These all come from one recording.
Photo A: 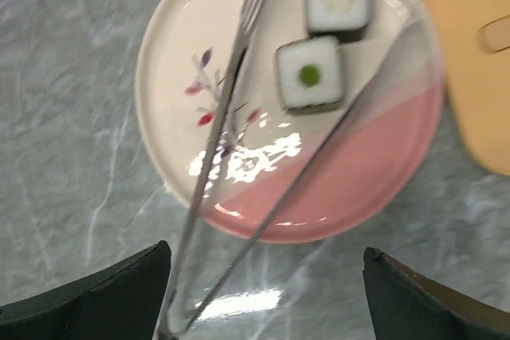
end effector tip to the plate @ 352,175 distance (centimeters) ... 11.8
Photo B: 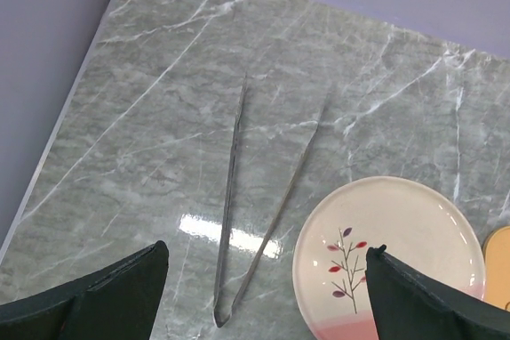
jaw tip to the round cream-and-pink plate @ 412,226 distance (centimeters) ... 28.3
